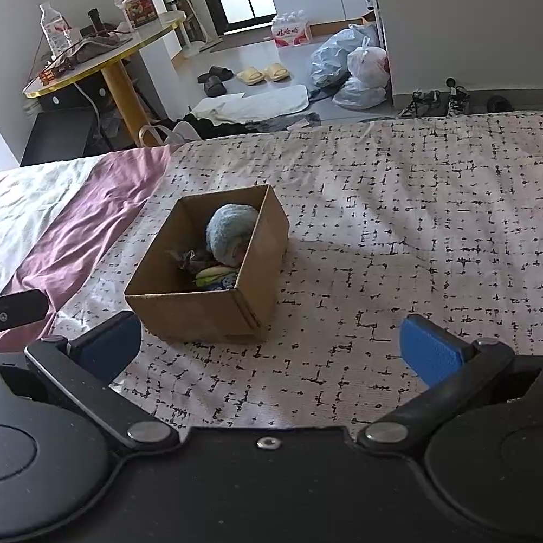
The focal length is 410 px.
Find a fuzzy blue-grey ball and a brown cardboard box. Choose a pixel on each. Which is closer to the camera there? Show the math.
Fuzzy blue-grey ball: pixel (231, 226), depth ≈ 54.1 cm
Brown cardboard box: pixel (162, 297), depth ≈ 44.9 cm
Compare the depths: 44.9 < 54.1
Closer to the camera: brown cardboard box
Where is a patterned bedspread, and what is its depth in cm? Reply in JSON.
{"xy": [502, 226], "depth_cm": 52.3}
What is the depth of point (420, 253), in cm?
53.6
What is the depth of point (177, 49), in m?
3.159
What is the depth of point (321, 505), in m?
0.042
